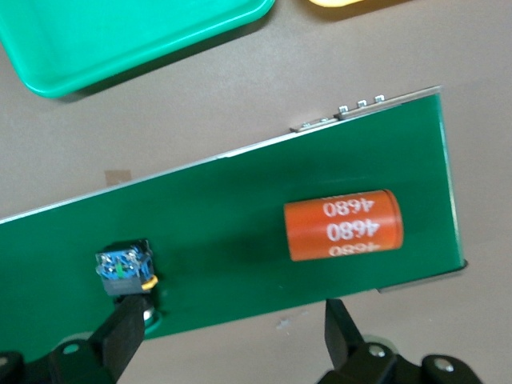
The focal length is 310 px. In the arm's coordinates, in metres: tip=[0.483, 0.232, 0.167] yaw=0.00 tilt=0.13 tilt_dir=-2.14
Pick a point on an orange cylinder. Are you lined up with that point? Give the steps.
Orange cylinder: pixel (358, 223)
Going straight down, the gripper lands at: (252, 235)
Error right in the image: about 0.078 m
Error up in the image: about 0.023 m
Image right, in the arm's axes = (cos(yaw), sin(yaw)) = (cos(0.00), sin(0.00)) = (1.000, 0.000)
Image up, in the arm's axes = (-sin(yaw), cos(yaw)) = (0.000, 1.000)
Move = error right * image right + error up * image up = 0.078 * (1.000, 0.000) + 0.023 * (0.000, 1.000) = (0.078, 0.023) m
New position = tip + move = (0.483, 0.232) + (0.078, 0.023) = (0.561, 0.255) m
Distance to move = sqrt(0.078^2 + 0.023^2) = 0.081 m
Lined up (within 0.02 m)? 0.081 >= 0.02, so no
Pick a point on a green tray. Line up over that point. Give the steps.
Green tray: pixel (210, 218)
Going straight down, the gripper lands at: (252, 235)
Error right in the image: about -0.035 m
Error up in the image: about 0.016 m
Image right, in the arm's axes = (cos(yaw), sin(yaw)) = (cos(0.00), sin(0.00)) = (1.000, 0.000)
Image up, in the arm's axes = (-sin(yaw), cos(yaw)) = (0.000, 1.000)
Move = error right * image right + error up * image up = -0.035 * (1.000, 0.000) + 0.016 * (0.000, 1.000) = (-0.035, 0.016) m
New position = tip + move = (0.483, 0.232) + (-0.035, 0.016) = (0.448, 0.248) m
Distance to move = sqrt((-0.035)^2 + 0.016^2) = 0.038 m
Already lined up (within 0.02 m)? 0.038 >= 0.02, so no
